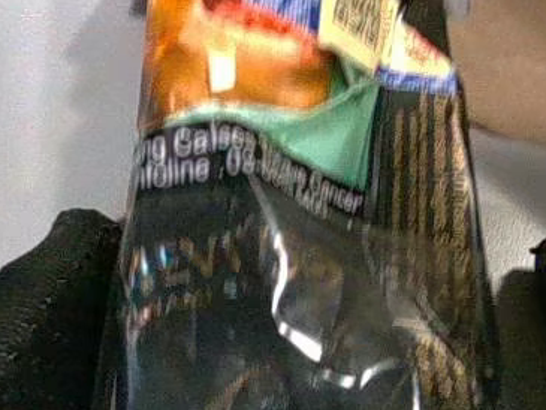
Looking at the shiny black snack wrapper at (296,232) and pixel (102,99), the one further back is pixel (102,99).
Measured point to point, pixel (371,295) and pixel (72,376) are 4 cm apart.
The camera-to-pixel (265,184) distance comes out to 8 cm.
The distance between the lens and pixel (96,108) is 12 cm.
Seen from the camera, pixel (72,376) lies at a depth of 8 cm.
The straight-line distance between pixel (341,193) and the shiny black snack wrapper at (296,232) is 1 cm.
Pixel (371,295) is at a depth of 8 cm.
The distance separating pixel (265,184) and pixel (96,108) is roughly 5 cm.
